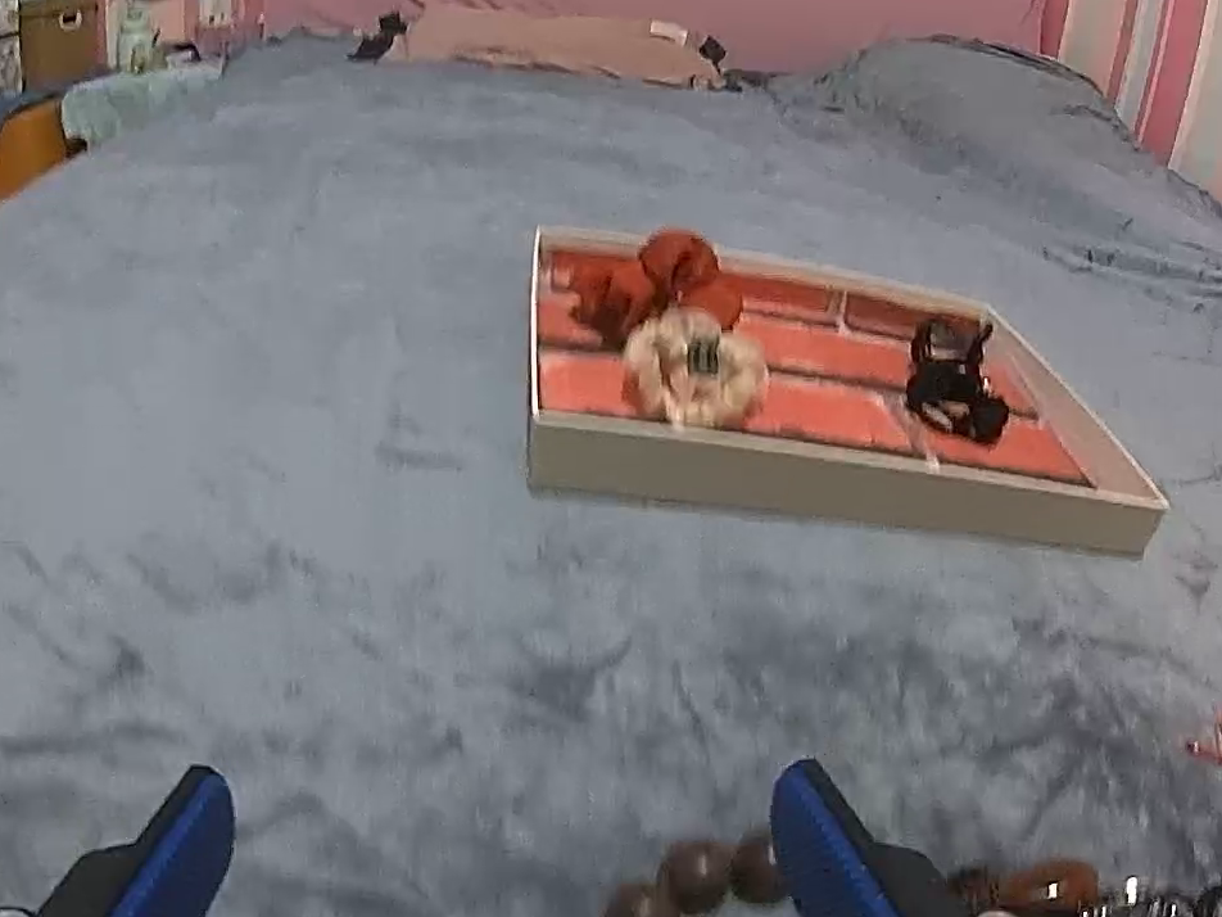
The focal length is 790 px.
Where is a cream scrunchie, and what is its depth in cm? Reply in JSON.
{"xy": [677, 393], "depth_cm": 35.8}
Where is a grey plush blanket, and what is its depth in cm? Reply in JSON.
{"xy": [157, 480], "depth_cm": 30.3}
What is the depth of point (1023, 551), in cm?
30.7
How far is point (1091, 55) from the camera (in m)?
1.248
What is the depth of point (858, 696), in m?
0.240
